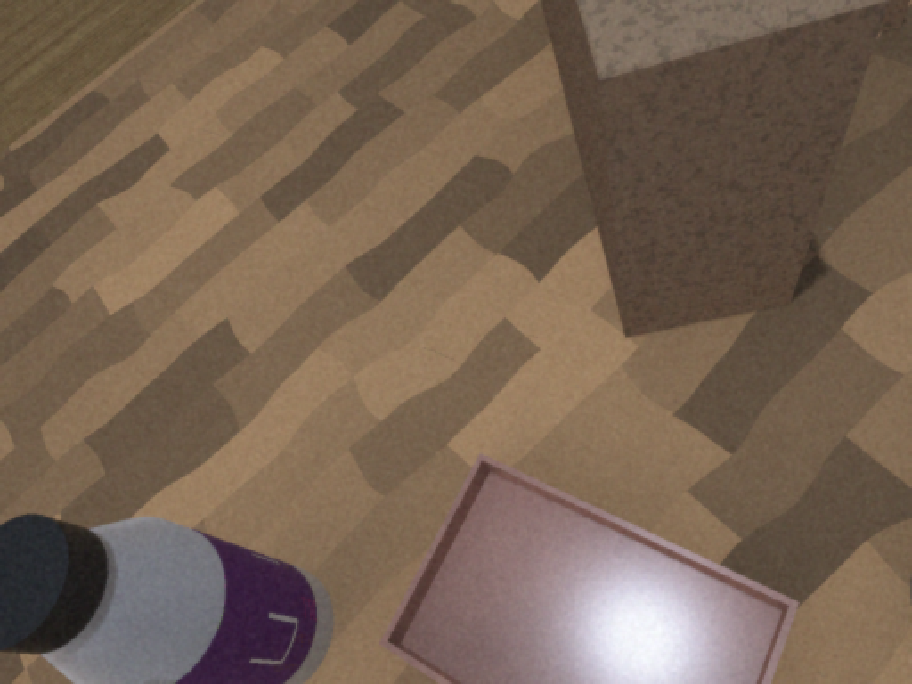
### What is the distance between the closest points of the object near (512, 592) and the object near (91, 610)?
25 millimetres

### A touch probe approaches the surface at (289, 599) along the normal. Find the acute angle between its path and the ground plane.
0°

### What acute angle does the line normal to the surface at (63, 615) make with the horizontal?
0°

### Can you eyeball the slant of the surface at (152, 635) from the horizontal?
68°

